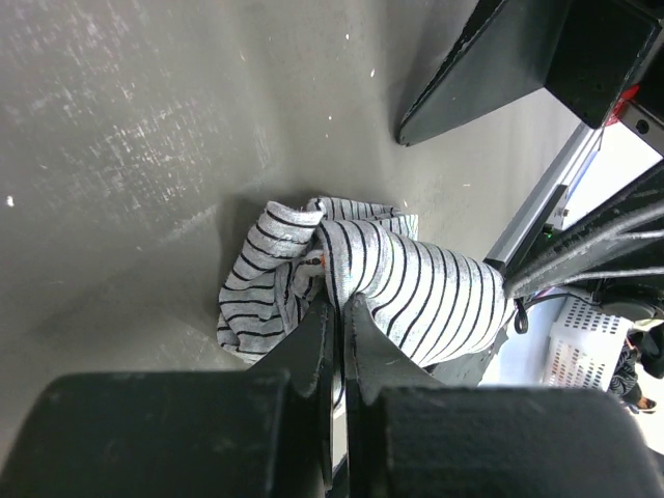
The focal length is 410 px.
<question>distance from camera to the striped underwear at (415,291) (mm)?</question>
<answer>About 146 mm from the camera.</answer>
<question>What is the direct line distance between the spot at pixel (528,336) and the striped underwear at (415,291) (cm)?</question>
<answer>Best guess: 52.5 cm.</answer>
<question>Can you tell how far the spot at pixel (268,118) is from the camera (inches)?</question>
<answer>Approximately 5.0 in.</answer>
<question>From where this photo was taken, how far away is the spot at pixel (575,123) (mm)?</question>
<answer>469 mm from the camera.</answer>
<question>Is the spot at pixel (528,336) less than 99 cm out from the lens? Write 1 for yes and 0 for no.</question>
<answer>1</answer>
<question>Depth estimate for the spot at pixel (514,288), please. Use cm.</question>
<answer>About 14.3 cm from the camera.</answer>
